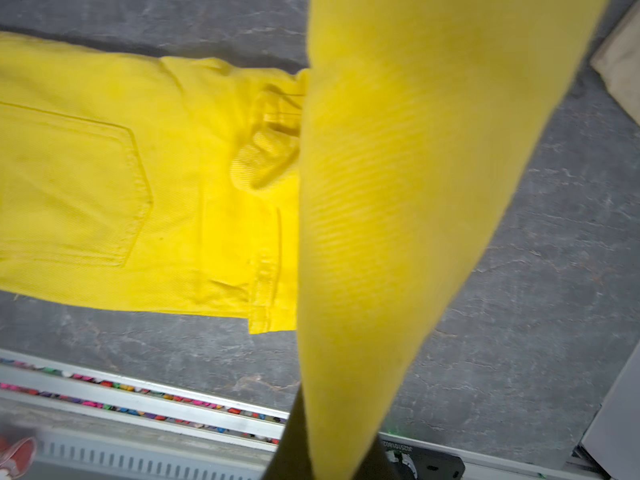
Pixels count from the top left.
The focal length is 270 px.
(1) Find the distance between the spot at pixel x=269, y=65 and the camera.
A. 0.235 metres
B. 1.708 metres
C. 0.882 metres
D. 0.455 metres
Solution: A. 0.235 metres
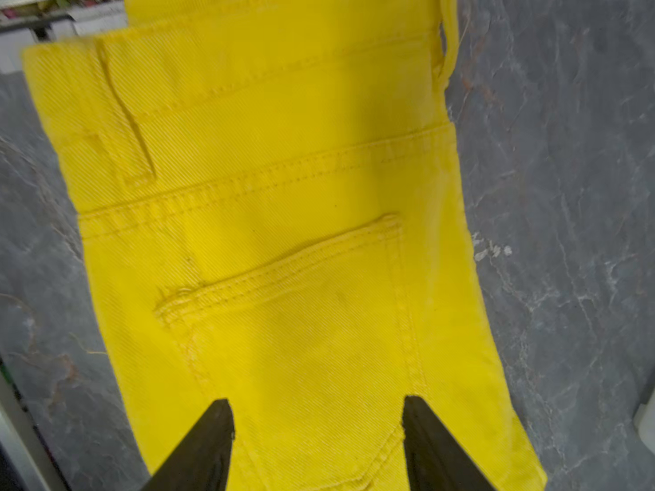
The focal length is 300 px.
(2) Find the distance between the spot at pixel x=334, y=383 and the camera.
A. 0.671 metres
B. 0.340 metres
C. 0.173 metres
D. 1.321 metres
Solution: C. 0.173 metres
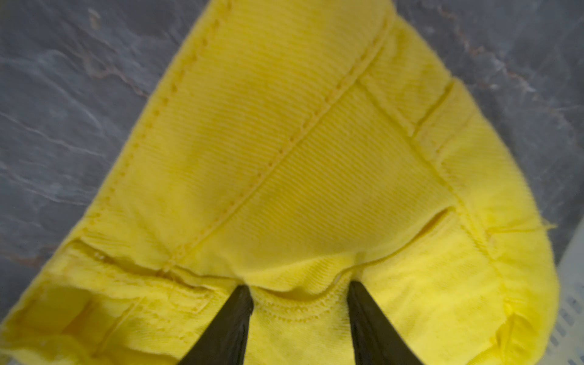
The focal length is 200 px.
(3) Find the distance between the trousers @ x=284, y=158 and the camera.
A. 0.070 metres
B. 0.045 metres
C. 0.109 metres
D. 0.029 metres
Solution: A. 0.070 metres
